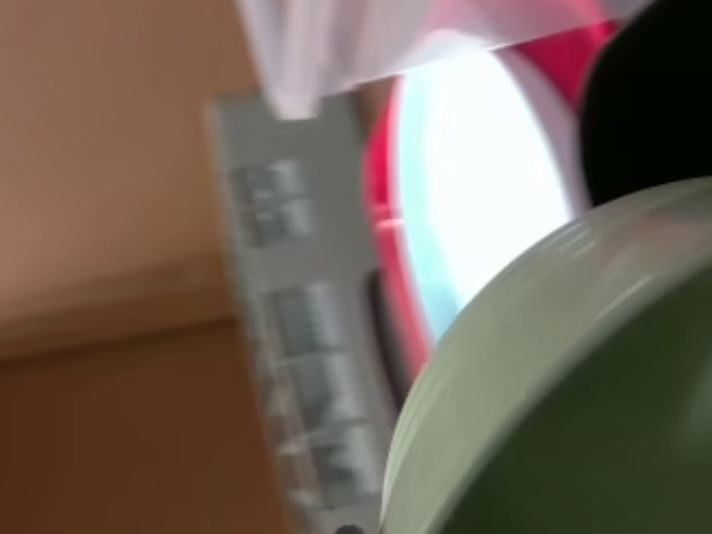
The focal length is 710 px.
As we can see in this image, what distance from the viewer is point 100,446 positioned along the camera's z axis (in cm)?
104.3

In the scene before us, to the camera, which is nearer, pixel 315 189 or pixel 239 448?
pixel 315 189

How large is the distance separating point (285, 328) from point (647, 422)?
0.387 metres

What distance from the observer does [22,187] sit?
30.74 inches

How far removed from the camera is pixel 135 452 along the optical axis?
1040 millimetres

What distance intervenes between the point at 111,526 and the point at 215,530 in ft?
0.492

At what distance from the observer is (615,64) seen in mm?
152

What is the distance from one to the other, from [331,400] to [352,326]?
2.08 inches

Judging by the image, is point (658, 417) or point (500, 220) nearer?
point (658, 417)

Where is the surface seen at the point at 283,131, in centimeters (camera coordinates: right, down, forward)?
(-5.2, -9.8, 52.2)

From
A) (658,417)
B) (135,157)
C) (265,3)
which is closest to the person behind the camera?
(658,417)

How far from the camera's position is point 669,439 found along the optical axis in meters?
0.115

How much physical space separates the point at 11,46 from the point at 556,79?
51.3 cm

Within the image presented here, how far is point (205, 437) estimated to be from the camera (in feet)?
3.430

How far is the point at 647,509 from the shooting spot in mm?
118

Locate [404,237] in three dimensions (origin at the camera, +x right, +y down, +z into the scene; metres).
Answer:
(0.027, -0.015, 0.383)

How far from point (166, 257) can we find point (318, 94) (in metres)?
0.923

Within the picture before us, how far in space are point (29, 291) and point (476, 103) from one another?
907 millimetres

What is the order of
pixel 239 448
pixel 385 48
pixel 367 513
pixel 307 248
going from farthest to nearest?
pixel 239 448
pixel 307 248
pixel 367 513
pixel 385 48

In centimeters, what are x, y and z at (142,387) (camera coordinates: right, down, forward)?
(-32.3, 18.4, 107.3)

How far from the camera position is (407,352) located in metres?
0.478

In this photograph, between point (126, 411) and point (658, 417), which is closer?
point (658, 417)

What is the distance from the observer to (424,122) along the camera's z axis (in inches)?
13.38
